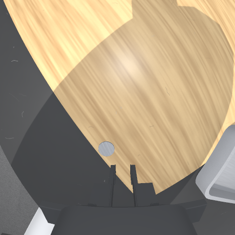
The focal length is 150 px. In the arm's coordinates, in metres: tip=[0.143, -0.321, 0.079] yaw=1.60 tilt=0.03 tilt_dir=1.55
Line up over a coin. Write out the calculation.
Coin: at (106, 149)
Spot straight below the gripper: (121, 151)
Offset right in the picture: about -0.019 m
Offset up in the picture: about 0.005 m
Picture right, in the arm's axes = (cos(yaw), sin(yaw)) = (cos(1.60), sin(1.60)) = (-0.029, 1.000)
Picture up, in the arm's axes = (-sin(yaw), cos(yaw)) = (-1.000, -0.029)
Move = offset right * picture right + offset up * picture up = -0.019 * (-0.029, 1.000) + 0.005 * (-1.000, -0.029) = (-0.004, -0.019) m
Goal = tip + move = (0.143, -0.321) + (-0.004, -0.019) = (0.139, -0.340) m
Length of the move = sqrt((-0.004)^2 + (-0.019)^2) = 0.019 m
Already lined up (within 0.02 m)? 0.019 < 0.02, so yes
